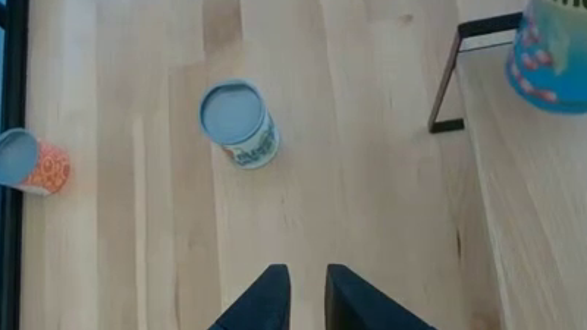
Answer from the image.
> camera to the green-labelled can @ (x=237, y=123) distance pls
Around 448 millimetres
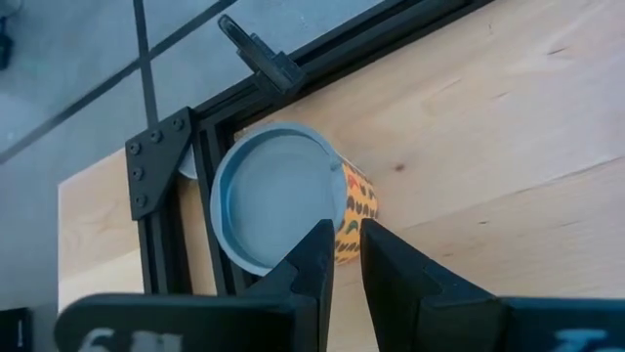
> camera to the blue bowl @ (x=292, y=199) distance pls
Around 131 millimetres
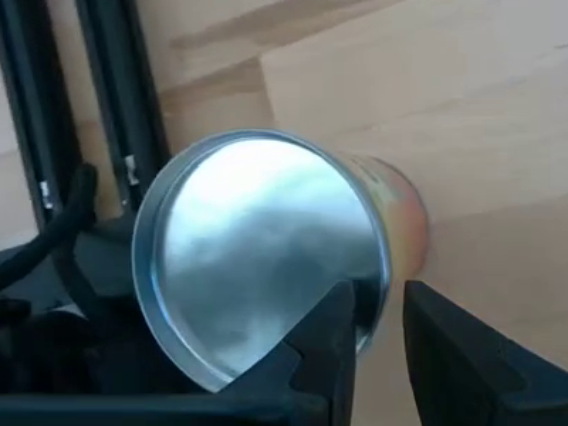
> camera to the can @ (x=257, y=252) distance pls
Around 127 millimetres
